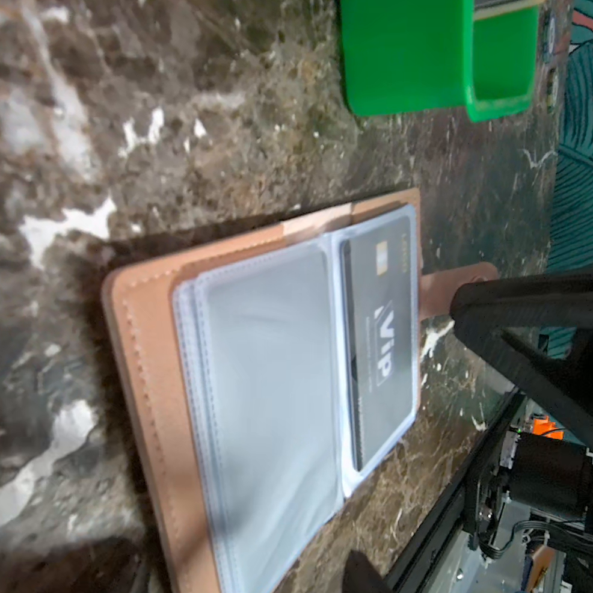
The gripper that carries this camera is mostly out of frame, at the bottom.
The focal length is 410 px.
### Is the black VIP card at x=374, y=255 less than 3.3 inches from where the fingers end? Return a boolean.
false

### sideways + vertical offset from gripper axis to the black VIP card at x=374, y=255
2.0 inches to the right; 1.9 inches up

